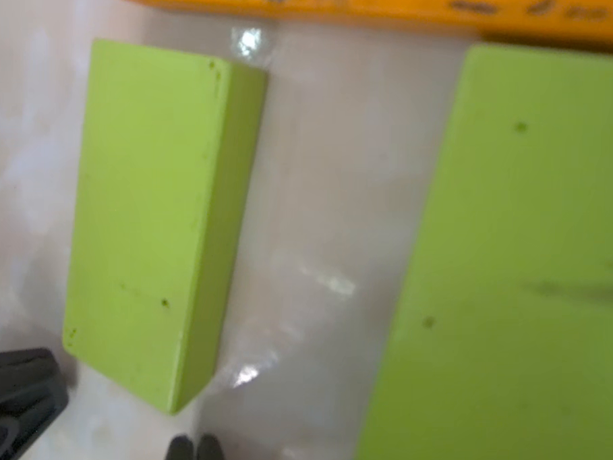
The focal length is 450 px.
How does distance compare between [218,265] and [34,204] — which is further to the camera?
[34,204]

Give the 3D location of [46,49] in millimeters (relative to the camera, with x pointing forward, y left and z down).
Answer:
(97, 63, -41)

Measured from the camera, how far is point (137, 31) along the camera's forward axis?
89 millimetres

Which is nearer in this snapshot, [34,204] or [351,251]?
[351,251]

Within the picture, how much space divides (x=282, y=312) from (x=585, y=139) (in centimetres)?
5.2

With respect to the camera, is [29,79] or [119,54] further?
[29,79]

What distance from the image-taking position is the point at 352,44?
77 millimetres

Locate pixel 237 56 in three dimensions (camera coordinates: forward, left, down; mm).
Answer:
(83, 13, -30)

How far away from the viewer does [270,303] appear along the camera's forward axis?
88mm

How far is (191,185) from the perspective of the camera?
0.073 meters

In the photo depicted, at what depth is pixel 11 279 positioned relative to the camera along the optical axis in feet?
0.367

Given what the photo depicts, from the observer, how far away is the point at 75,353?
8.7cm

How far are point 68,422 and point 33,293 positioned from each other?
1.33 inches

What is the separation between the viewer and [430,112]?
0.245 feet

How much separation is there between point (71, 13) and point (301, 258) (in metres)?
0.073

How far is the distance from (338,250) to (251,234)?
17 millimetres

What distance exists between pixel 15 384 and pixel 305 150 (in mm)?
77

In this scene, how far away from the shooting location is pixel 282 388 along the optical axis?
9.0cm

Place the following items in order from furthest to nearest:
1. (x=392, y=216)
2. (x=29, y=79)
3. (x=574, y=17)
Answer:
(x=29, y=79), (x=392, y=216), (x=574, y=17)

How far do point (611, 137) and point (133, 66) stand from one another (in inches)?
2.57

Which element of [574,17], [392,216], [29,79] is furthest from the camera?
[29,79]

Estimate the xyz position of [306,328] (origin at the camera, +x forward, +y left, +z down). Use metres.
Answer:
(0.086, 0.001, 0.017)

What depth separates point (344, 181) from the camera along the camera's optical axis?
8.0cm
